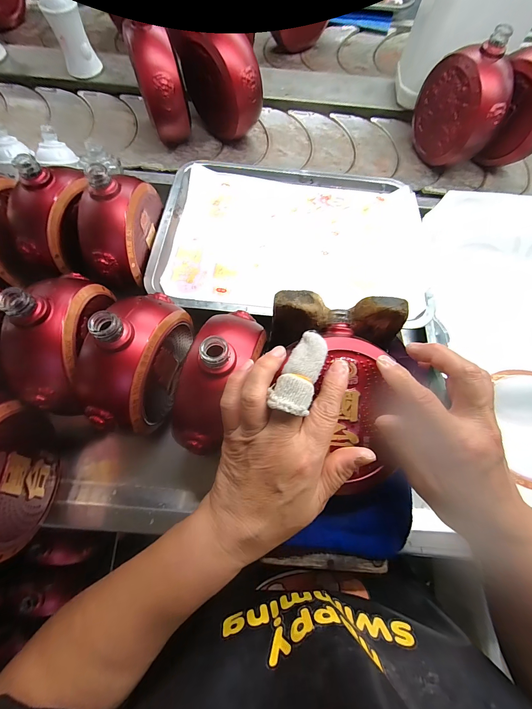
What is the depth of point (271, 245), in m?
0.39
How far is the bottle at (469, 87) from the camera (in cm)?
44.6
